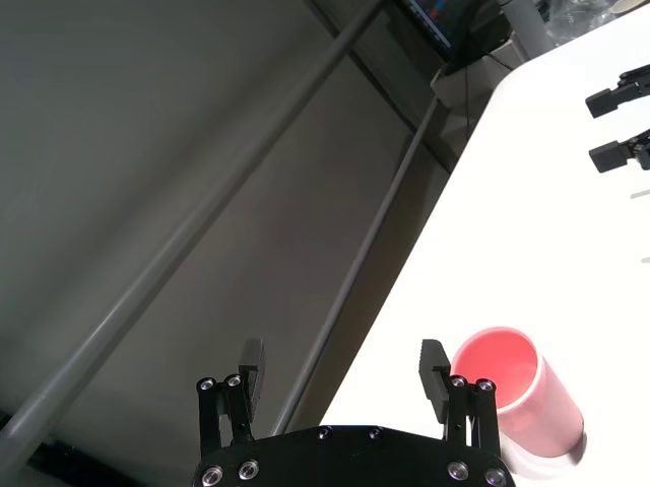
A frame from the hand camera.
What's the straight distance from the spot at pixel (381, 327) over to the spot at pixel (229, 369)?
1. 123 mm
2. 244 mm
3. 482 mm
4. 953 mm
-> 3.
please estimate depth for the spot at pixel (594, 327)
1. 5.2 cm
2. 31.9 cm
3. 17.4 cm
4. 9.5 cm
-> 2.
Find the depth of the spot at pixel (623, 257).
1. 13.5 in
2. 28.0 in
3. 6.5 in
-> 1.
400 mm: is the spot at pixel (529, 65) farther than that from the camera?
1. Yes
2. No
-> 1.
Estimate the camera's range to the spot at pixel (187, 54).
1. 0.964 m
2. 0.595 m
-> 1.
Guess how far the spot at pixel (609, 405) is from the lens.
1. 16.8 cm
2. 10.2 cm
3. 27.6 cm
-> 3.
